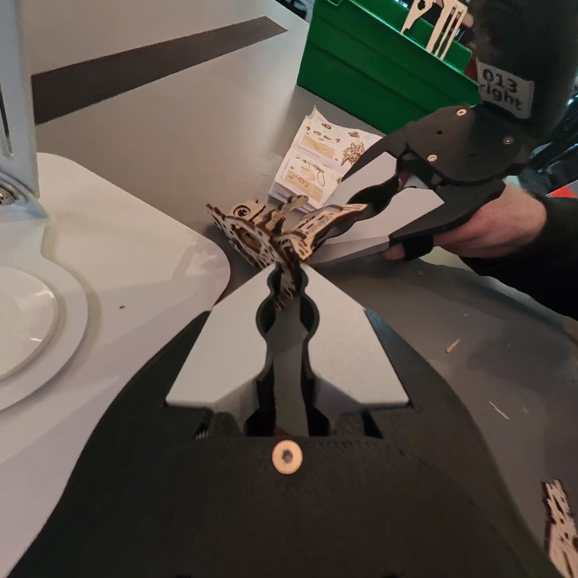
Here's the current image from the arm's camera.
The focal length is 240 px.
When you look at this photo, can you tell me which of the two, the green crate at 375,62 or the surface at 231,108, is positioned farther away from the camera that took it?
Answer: The green crate at 375,62.
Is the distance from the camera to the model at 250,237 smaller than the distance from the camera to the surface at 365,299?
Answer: Yes.
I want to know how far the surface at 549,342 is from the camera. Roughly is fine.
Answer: 29 cm.
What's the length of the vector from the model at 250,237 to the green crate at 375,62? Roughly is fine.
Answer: 34 cm.
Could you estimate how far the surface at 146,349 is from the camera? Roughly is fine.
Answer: 14 cm.
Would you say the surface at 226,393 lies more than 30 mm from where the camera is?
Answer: Yes.
